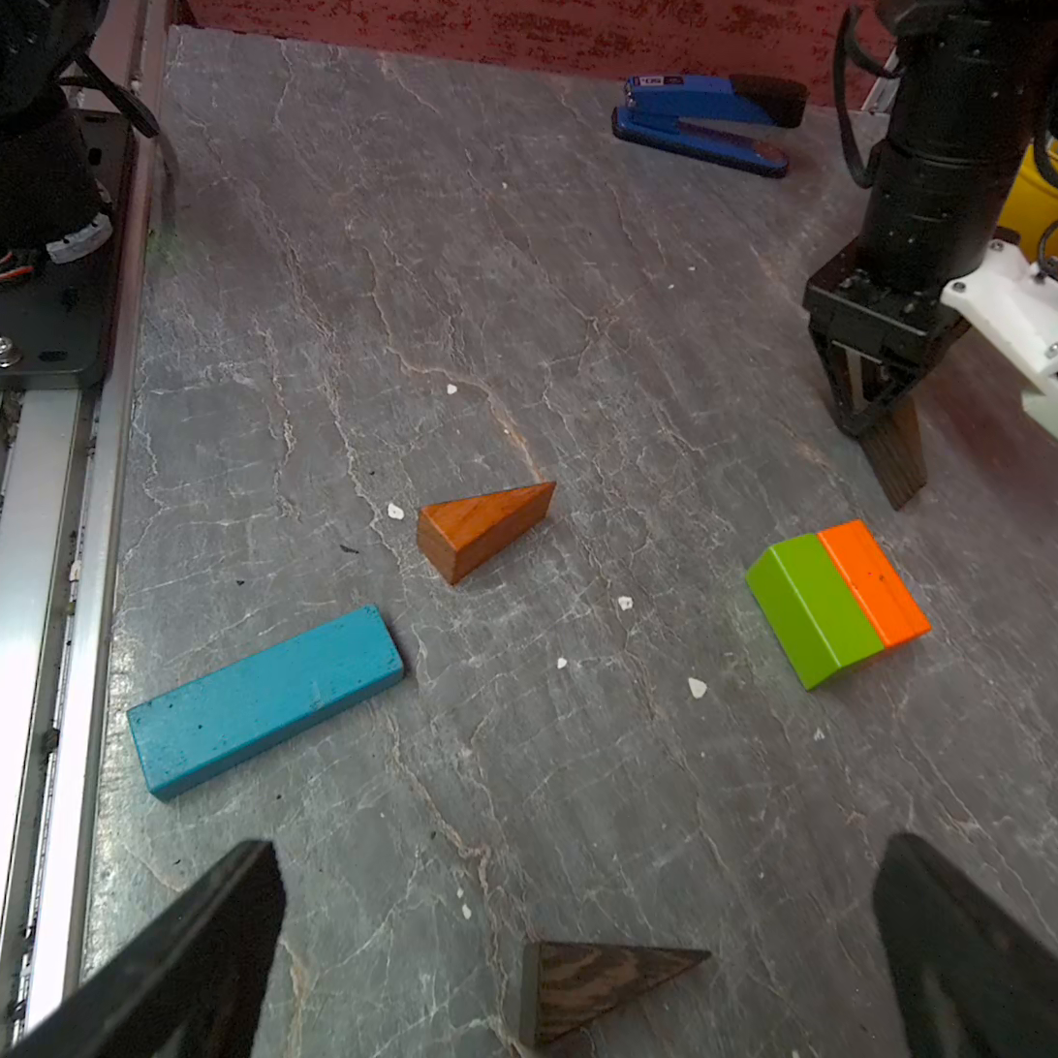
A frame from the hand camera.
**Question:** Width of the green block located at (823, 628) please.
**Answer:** 0.040 metres

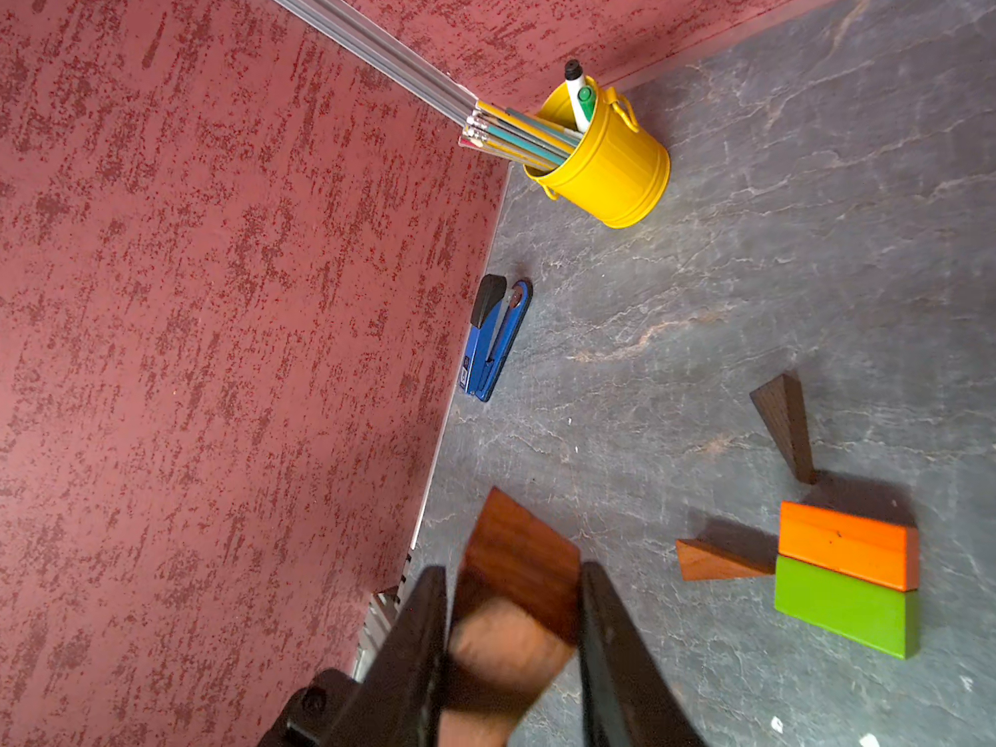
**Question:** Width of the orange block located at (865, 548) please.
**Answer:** 0.030 metres

